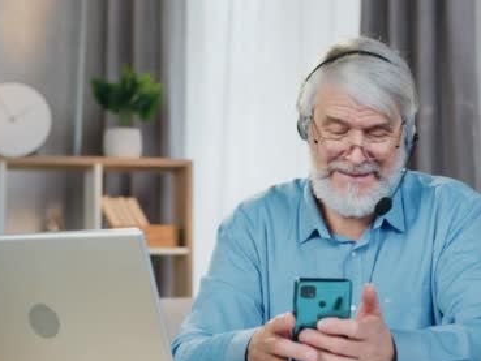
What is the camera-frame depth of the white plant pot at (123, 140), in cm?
470.3
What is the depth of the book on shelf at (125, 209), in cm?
468.0
